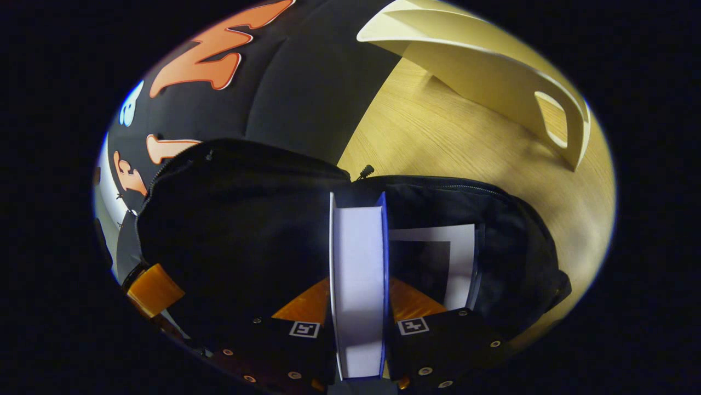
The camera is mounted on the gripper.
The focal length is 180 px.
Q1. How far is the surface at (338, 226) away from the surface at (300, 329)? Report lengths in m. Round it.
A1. 0.08 meters

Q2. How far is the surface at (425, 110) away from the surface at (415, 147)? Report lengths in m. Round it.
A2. 0.08 meters

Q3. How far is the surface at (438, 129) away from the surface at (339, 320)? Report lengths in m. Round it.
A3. 0.30 meters

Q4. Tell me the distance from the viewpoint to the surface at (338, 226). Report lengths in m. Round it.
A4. 0.12 meters

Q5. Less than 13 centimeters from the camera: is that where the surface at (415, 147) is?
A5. No

